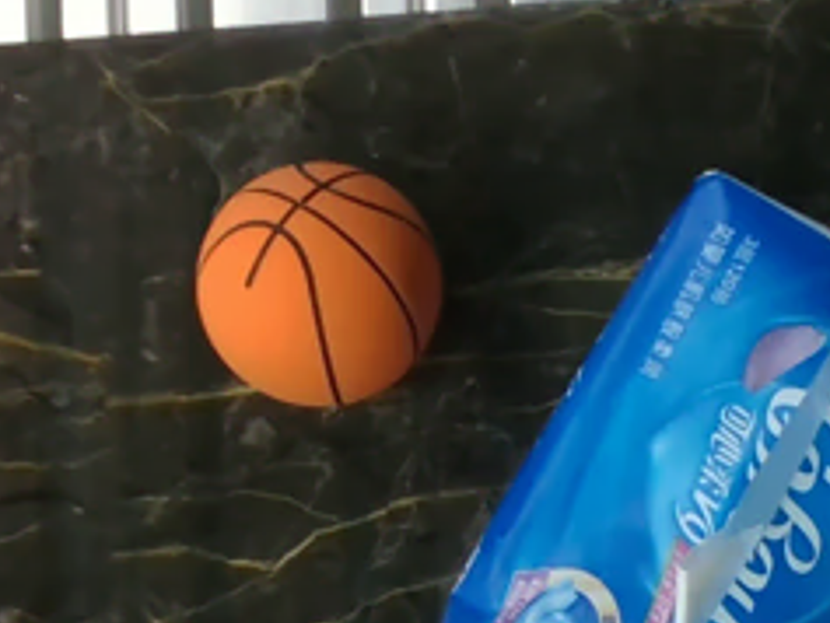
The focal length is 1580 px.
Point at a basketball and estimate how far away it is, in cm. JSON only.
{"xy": [313, 271], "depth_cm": 36.5}
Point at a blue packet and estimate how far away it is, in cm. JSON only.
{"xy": [758, 460], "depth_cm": 37.1}
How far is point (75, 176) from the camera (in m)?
0.42
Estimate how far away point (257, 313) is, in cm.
36.8
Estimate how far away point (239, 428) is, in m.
0.42
